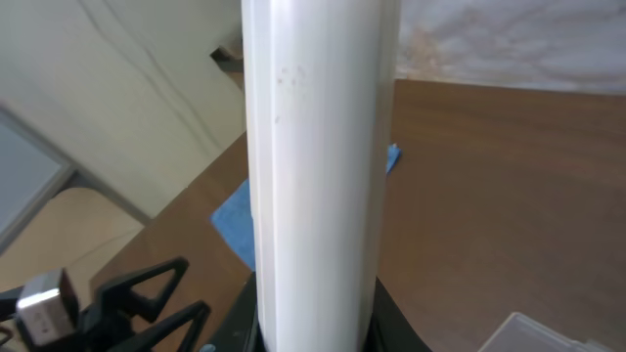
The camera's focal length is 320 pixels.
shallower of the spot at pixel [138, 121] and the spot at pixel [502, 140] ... the spot at pixel [502, 140]
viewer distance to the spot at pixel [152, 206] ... 143 centimetres
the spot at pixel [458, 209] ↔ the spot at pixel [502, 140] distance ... 13 centimetres
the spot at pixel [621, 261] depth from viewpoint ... 30 centimetres
